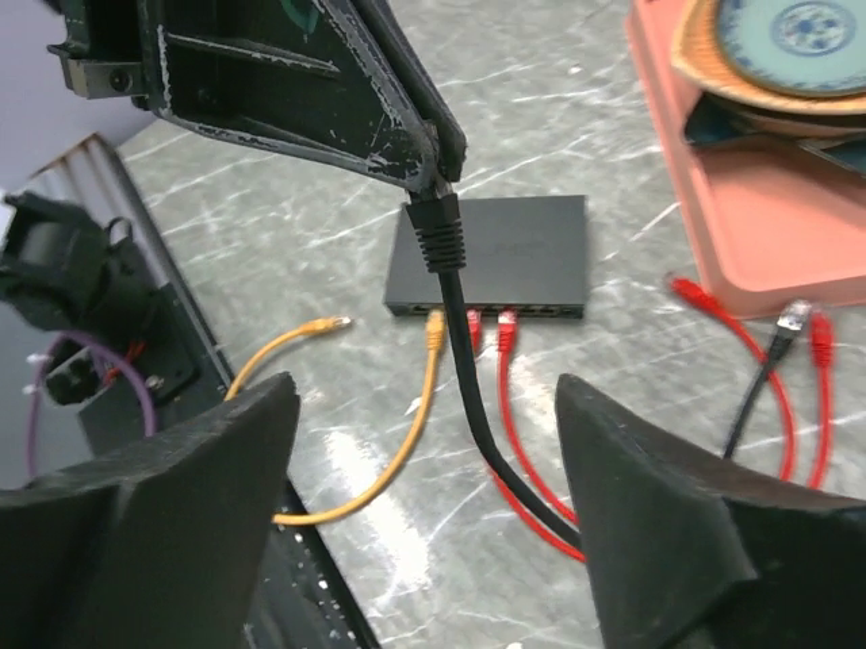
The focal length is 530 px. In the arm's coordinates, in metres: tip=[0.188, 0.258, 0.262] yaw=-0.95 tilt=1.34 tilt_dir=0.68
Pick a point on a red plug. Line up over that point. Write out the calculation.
Red plug: at (506, 318)
Going straight down, the gripper lands at: (523, 505)
Offset right in the image: about -0.003 m
Offset up in the image: about 0.136 m
Image right, in the arm's axes = (cos(yaw), sin(yaw)) = (cos(-0.95), sin(-0.95)) = (0.582, -0.813)
Image up, in the arm's axes = (-sin(yaw), cos(yaw)) = (0.813, 0.582)
Move = offset right * image right + offset up * image up = -0.003 * (0.582, -0.813) + 0.136 * (0.813, 0.582) = (0.109, 0.082) m
New position = tip + move = (0.188, 0.258) + (0.109, 0.082) = (0.297, 0.340) m
Distance to move = sqrt(0.109^2 + 0.082^2) = 0.136 m
Already lined up (within 0.02 m)? 0.136 >= 0.02, so no
